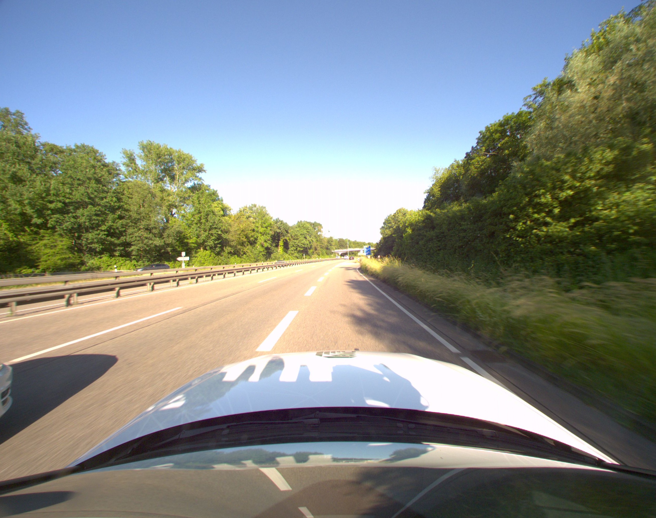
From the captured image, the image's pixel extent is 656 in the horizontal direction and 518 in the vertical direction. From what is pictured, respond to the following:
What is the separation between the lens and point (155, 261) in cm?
4675

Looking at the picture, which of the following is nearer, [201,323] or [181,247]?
[201,323]

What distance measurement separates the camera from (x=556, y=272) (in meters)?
7.32

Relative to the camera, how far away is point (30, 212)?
3097 centimetres

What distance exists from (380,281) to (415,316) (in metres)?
9.14

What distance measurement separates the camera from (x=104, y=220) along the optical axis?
3702 cm

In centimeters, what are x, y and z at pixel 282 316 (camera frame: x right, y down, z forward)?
(-129, 151, 634)

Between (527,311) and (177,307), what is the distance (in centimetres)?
869

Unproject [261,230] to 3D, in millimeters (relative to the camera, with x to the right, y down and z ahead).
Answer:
(-22597, -8432, 77584)

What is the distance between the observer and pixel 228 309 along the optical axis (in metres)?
7.30

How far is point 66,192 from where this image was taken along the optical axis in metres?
33.0

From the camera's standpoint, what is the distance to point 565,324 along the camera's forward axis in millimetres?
3031

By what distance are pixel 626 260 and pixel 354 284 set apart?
9580 millimetres

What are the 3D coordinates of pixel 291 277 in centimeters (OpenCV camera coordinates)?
(-315, 151, 1894)

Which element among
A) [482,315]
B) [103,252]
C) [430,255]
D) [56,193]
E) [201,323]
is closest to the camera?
[482,315]

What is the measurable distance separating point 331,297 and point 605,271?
7641mm

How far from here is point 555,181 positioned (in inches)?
336

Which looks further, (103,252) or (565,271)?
(103,252)

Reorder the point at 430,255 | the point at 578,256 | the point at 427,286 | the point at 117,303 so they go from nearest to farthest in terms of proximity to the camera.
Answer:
the point at 427,286
the point at 578,256
the point at 117,303
the point at 430,255

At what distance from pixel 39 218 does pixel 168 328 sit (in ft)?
152

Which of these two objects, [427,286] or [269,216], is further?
[269,216]

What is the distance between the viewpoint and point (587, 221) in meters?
8.11

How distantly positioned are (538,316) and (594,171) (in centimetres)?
800
